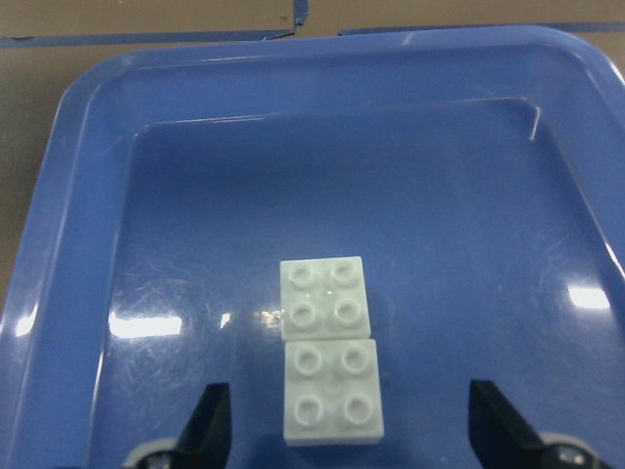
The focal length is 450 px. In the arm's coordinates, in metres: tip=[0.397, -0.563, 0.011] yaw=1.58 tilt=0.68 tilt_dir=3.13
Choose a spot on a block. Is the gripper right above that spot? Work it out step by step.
Block: pixel (333, 403)
Where the gripper would land: (348, 401)
Offset right in the picture ≈ -0.006 m
Offset up in the picture ≈ -0.003 m
Picture right, in the arm's axes = (cos(yaw), sin(yaw)) = (cos(1.58), sin(1.58)) = (-0.009, 1.000)
Picture up, in the arm's axes = (-sin(yaw), cos(yaw)) = (-1.000, -0.009)
Move = offset right * picture right + offset up * picture up = -0.006 * (-0.009, 1.000) + (-0.003) * (-1.000, -0.009) = (0.003, -0.006) m
New position = tip + move = (0.397, -0.563) + (0.003, -0.006) = (0.400, -0.569) m
Distance to move = sqrt(0.003^2 + (-0.006)^2) = 0.007 m
Lined up (within 0.02 m)? 0.007 < 0.02, so yes
